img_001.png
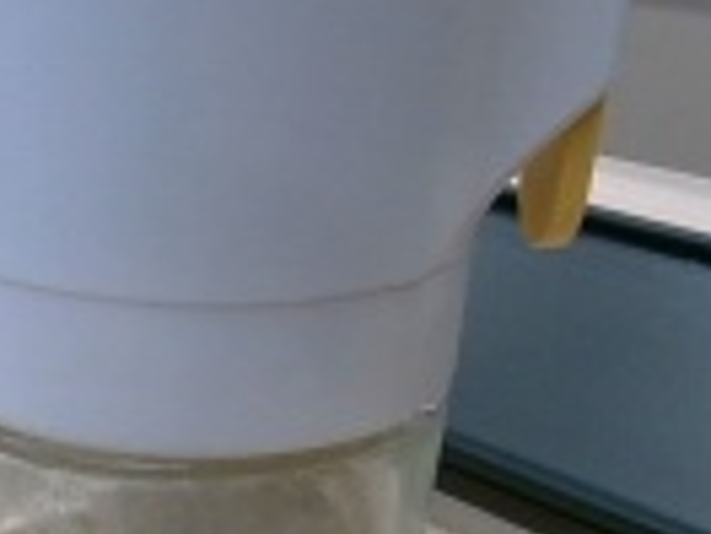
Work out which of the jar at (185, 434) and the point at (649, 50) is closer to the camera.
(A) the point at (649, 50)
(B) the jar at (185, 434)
B
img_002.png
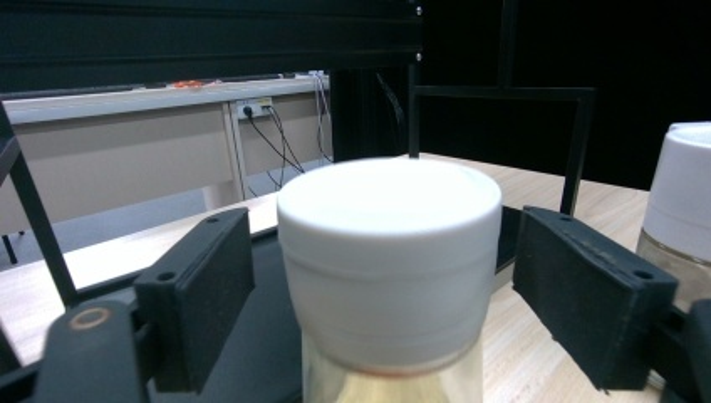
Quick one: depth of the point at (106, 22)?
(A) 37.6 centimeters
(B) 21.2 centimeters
B
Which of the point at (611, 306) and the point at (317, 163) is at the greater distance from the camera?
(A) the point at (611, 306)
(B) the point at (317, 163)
B
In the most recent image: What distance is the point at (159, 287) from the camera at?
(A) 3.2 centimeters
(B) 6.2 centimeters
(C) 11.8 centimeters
B
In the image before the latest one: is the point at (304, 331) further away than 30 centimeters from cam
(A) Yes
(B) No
B
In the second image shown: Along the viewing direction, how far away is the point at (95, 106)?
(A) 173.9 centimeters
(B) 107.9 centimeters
B
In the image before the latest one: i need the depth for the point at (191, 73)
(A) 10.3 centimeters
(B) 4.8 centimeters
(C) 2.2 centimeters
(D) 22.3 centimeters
A
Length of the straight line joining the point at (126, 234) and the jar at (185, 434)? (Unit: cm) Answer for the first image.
2.2 centimeters.
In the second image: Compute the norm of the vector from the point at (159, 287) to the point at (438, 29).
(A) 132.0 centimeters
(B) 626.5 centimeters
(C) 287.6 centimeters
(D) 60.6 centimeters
A
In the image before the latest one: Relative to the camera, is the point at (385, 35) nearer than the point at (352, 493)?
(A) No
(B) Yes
B
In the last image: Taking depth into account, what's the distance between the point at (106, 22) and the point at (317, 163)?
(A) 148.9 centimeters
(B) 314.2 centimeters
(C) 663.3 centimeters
A
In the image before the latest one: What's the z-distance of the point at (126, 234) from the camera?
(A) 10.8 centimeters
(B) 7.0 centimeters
A
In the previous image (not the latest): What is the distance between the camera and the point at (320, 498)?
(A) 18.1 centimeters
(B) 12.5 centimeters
B
